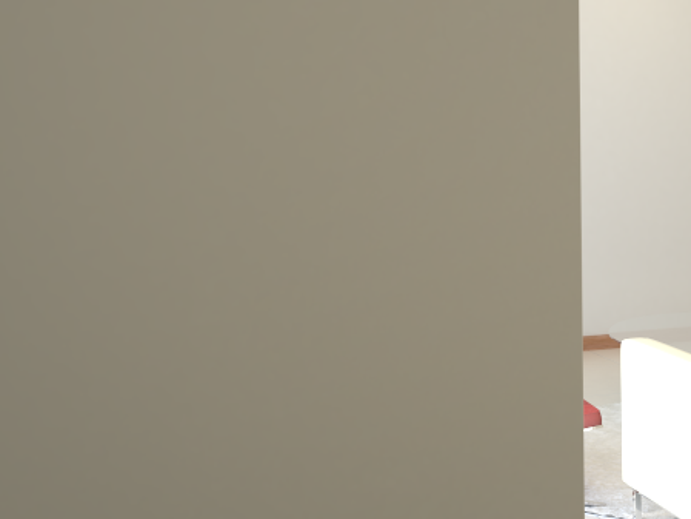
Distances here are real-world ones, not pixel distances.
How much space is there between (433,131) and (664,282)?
6.90m

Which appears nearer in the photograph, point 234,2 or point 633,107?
point 234,2

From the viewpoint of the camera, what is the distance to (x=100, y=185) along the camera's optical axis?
2532 mm

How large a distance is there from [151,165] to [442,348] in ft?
2.20

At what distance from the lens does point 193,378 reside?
262cm

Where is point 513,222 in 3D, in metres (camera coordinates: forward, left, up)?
(2.73, -0.34, 0.07)

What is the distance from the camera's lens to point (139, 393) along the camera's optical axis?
2.59 m

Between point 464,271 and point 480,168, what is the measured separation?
21 cm

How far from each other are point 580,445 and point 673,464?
251cm

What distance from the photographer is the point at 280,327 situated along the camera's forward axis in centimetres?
264

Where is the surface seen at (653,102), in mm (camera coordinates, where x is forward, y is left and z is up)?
(9095, -2090, 1050)

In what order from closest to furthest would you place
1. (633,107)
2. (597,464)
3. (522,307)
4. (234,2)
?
(234,2), (522,307), (597,464), (633,107)

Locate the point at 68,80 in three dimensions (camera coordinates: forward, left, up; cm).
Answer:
(249, 50, 32)

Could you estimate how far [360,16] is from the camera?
2608mm

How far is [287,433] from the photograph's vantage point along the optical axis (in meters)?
2.67

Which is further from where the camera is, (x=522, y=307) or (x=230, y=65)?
(x=522, y=307)

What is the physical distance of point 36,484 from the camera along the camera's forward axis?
257cm

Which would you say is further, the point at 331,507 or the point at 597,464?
the point at 597,464

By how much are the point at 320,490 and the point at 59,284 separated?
632 mm

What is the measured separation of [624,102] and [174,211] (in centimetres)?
690

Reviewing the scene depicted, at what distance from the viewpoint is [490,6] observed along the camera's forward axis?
8.76 ft

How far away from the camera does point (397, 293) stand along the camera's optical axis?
2.69 meters

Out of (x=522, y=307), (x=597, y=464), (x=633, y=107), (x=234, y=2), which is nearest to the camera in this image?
(x=234, y=2)
